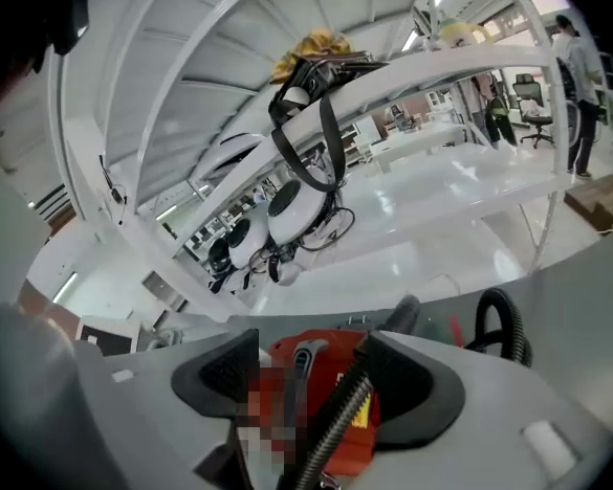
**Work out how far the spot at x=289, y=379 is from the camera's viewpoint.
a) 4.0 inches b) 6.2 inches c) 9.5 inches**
b)

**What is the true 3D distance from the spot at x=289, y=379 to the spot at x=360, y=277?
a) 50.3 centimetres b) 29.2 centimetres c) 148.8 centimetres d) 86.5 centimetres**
d)

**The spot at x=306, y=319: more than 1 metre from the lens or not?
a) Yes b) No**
b)

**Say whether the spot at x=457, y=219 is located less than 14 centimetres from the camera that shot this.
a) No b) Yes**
a)

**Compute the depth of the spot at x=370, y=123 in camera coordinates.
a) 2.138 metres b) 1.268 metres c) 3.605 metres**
c)

